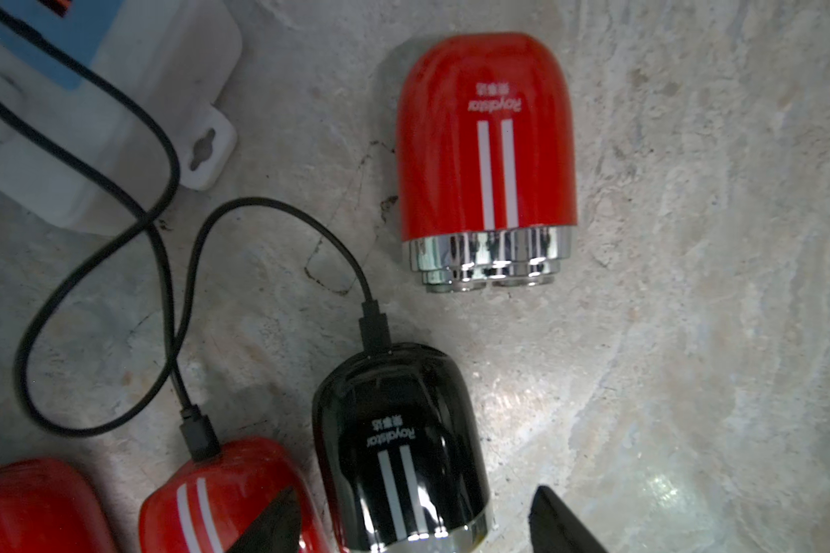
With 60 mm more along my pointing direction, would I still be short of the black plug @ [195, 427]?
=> nope
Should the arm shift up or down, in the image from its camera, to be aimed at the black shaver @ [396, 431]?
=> up
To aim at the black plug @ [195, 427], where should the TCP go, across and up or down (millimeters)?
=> left 76 mm; up 1 mm
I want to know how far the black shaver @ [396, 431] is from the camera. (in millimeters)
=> 102 mm
